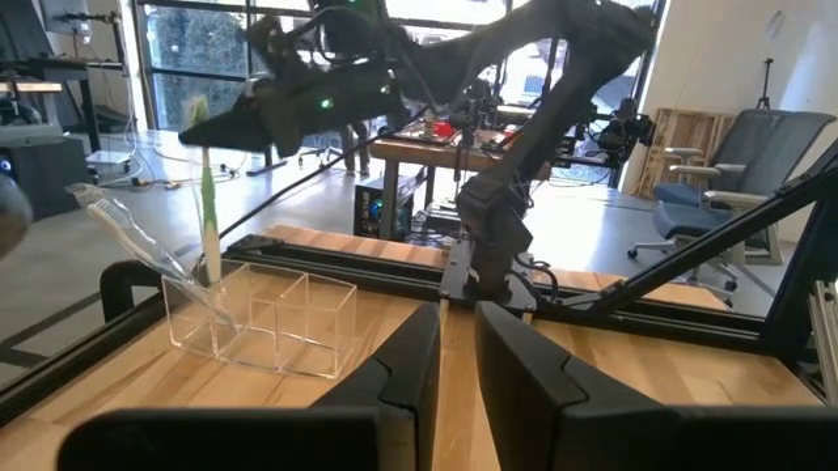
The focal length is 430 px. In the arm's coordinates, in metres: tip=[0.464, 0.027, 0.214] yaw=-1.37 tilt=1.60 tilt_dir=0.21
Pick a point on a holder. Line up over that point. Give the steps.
Holder: at (290, 334)
Spot straight below the gripper: below the image
Gap right in the image ≈ -0.139 m
Gap up in the image ≈ 0.316 m
Image right, in the arm's axes = (cos(yaw), sin(yaw)) = (cos(-1.37), sin(-1.37)) = (0.199, -0.980)
Image up, in the arm's axes = (-sin(yaw), cos(yaw)) = (0.980, 0.199)
Move = gap right * image right + gap up * image up = -0.139 * (0.199, -0.980) + 0.316 * (0.980, 0.199) = (0.282, 0.199) m
Target = tip + move = (0.464, 0.027) + (0.282, 0.199) = (0.746, 0.226) m
Length of the move = sqrt(0.282^2 + 0.199^2) = 0.345 m
Already lined up (within 0.02 m)? 0.345 >= 0.02, so no
